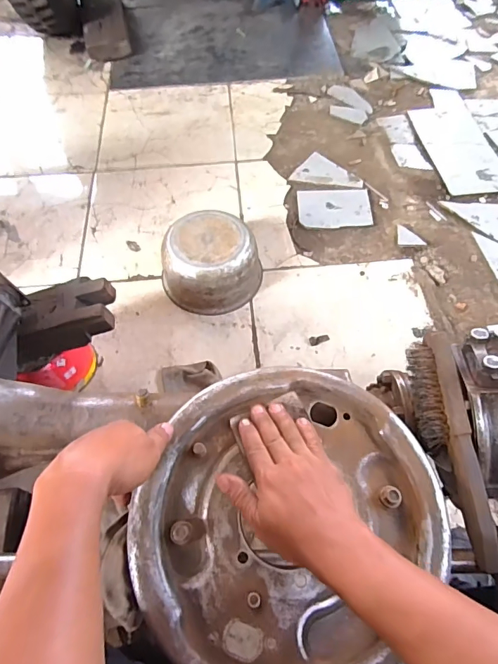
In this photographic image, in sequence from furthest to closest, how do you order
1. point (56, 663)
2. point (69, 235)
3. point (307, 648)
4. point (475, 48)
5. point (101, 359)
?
point (475, 48), point (69, 235), point (101, 359), point (307, 648), point (56, 663)

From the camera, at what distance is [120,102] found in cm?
136.9

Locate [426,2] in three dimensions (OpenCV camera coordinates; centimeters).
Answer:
(69.9, -129.8, 168.9)

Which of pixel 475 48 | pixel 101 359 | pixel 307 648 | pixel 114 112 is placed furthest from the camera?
pixel 475 48

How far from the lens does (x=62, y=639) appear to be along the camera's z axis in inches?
10.47

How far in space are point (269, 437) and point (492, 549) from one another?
0.752ft

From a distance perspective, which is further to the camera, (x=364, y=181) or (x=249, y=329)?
(x=364, y=181)

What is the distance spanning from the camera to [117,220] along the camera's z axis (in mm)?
1116

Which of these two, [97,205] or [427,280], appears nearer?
[427,280]

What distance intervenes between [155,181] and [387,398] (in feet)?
3.10

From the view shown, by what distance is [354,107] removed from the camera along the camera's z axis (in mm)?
1319

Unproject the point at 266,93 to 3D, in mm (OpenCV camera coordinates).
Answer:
(55, -762, 1380)

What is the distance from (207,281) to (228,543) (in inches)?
22.41

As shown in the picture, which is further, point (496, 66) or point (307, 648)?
point (496, 66)

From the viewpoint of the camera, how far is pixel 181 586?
1.312ft

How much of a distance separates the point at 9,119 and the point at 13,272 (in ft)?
2.07

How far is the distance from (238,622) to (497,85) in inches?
65.77

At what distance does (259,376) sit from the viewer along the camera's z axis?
0.48 metres

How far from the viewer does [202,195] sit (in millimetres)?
1161

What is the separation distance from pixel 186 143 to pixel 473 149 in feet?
2.70

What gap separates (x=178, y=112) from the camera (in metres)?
1.33

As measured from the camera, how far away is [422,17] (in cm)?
162.8

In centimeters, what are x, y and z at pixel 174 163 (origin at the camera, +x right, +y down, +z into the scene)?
(-21.4, -48.2, 123.8)
